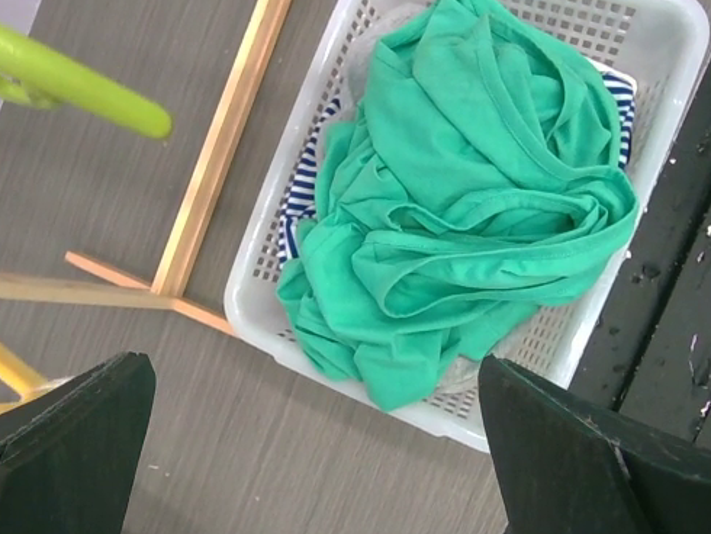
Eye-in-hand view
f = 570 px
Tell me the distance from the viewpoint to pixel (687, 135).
0.500 metres
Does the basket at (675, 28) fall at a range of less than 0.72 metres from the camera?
yep
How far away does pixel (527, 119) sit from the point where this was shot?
0.342 metres
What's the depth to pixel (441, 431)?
0.409 metres
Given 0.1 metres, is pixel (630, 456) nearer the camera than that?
yep
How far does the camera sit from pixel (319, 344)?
0.410 metres
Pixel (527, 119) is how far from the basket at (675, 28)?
0.163 metres
